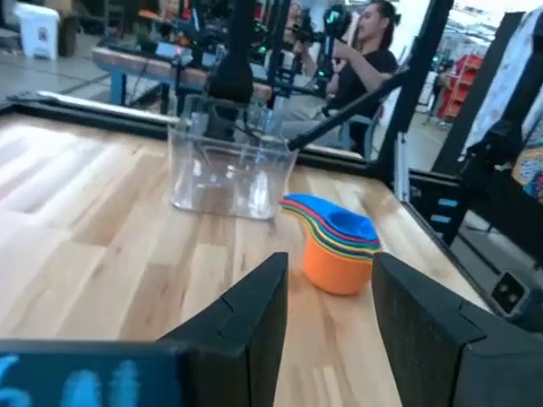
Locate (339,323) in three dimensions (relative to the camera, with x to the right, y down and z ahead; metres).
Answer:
(0.068, 0.120, 0.358)

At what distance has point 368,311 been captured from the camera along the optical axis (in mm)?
384

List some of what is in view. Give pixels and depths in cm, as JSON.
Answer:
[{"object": "cups", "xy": [336, 251], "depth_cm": 37.4}, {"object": "person", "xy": [373, 51], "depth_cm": 225.4}]

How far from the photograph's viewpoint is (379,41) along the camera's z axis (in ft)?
7.321

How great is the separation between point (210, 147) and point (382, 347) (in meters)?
0.304

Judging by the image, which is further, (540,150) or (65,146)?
(540,150)

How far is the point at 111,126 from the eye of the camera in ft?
2.385

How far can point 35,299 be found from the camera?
31.8 cm

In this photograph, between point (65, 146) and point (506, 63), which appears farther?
point (506, 63)

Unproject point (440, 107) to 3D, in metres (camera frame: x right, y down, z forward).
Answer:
(2.103, -1.190, 4.387)

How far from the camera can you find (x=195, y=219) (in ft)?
1.596

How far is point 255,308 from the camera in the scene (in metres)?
0.070

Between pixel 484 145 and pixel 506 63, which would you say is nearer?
pixel 484 145

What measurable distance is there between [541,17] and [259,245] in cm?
73.1

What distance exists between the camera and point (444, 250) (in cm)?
55.0

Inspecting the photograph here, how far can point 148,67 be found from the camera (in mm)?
1686

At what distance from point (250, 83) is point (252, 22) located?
0.103 meters

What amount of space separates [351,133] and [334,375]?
205.7 cm
